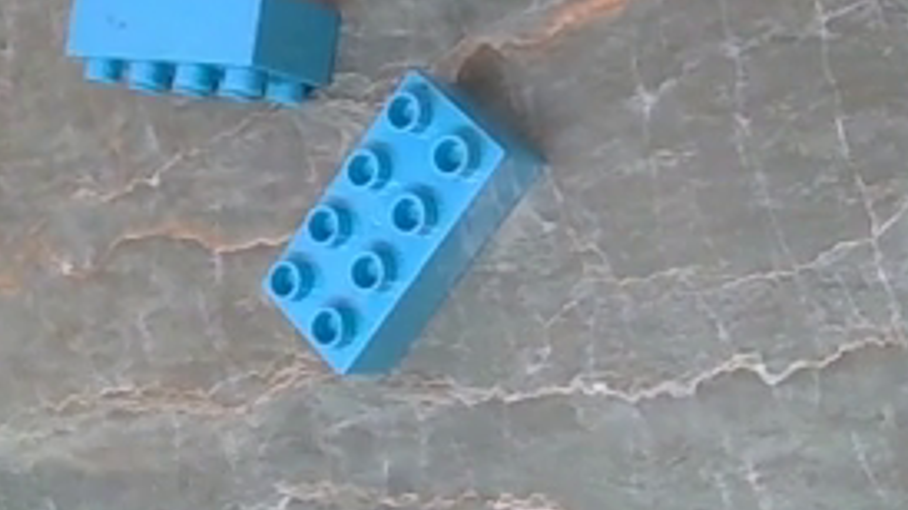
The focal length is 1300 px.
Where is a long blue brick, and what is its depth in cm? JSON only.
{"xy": [429, 180], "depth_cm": 28.4}
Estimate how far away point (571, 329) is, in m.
0.28
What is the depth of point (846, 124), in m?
0.25
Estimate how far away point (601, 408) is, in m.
0.27
